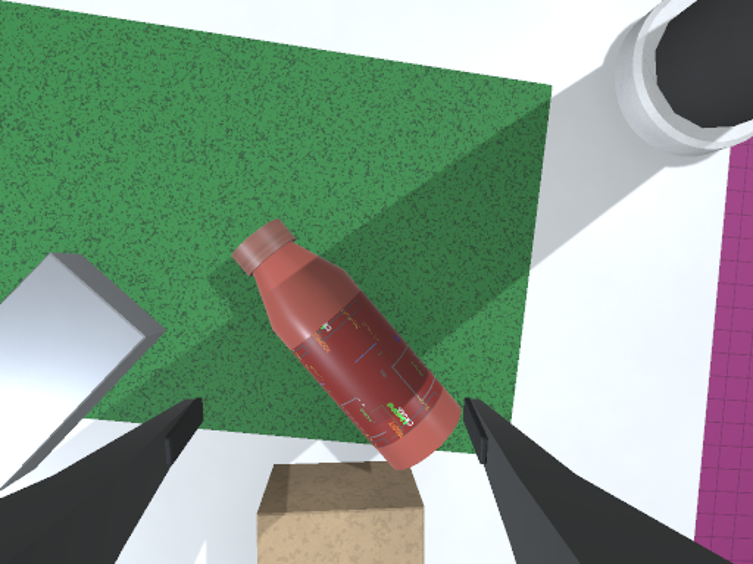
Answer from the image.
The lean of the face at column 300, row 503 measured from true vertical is 0°.
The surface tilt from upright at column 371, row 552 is 90°.
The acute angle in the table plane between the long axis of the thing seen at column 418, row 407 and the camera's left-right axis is 50°.
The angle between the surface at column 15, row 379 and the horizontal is 0°.
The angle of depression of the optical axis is 86°.
